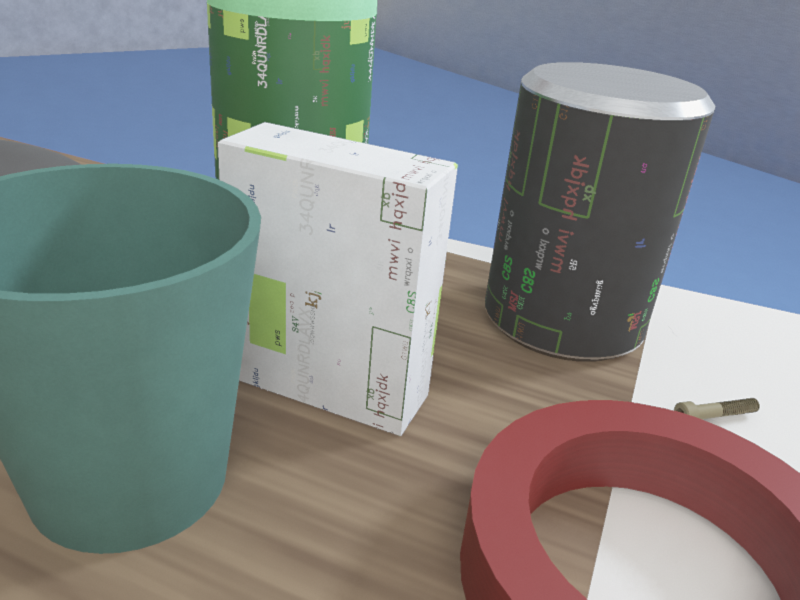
Tell me which of the cup at (120, 359) and the can at (592, 205) is more distant from the lens. -> can
Camera distance of the box at (342, 270) in mm? Digits only. -> 223
I want to know how far the bolt at (718, 408) is from the camera. I need it in mm. Digits only. -> 267
Between the spot at (80, 418) and the spot at (358, 267), which is nearer the lens? -> spot at (80, 418)
Find the distance between the spot at (689, 207) and the camera. I need it in mm. Digits only. -> 2263
What distance is the spot at (36, 201) from the camera at in mm? Digits only. -> 199
